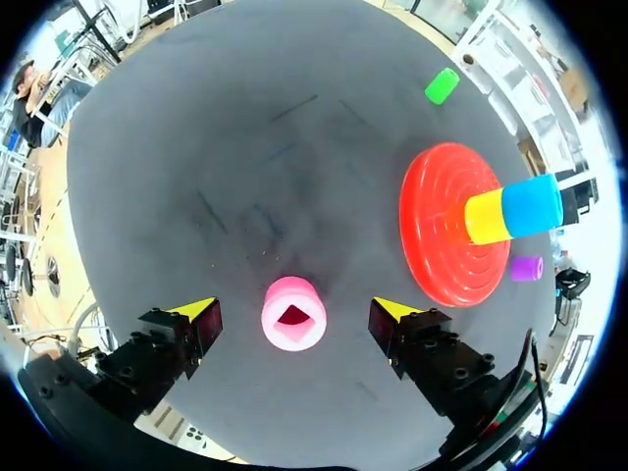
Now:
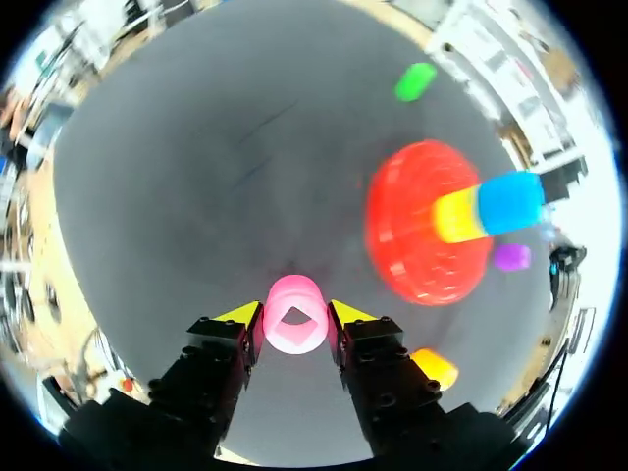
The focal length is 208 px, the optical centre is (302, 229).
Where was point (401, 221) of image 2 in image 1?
[429, 218]
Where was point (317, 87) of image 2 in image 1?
[347, 83]
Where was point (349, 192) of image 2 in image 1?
[378, 187]
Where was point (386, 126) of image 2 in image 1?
[413, 126]
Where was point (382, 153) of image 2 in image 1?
[409, 152]
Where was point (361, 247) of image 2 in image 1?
[388, 243]
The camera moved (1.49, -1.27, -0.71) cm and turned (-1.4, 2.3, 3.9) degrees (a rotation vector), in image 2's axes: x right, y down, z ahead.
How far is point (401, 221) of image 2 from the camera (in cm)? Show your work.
Match in image 1: (429, 218)
Lens distortion: too large to triangulate
Estimated depth ≈ 15.7 cm
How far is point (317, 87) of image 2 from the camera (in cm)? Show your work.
Match in image 1: (347, 83)
Lens distortion: too large to triangulate
Estimated depth ≈ 18.6 cm
